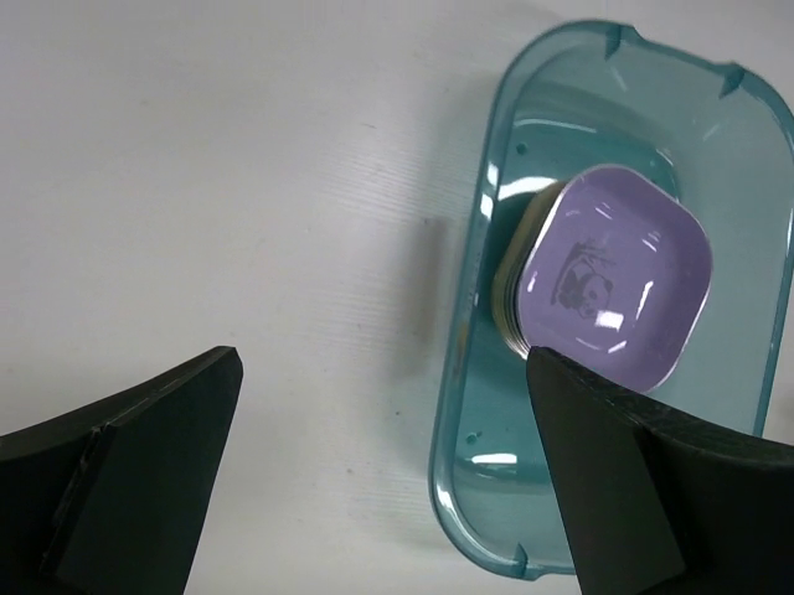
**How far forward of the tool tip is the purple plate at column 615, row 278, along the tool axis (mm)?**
165 millimeters

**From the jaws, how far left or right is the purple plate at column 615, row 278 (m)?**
0.170 meters to the right

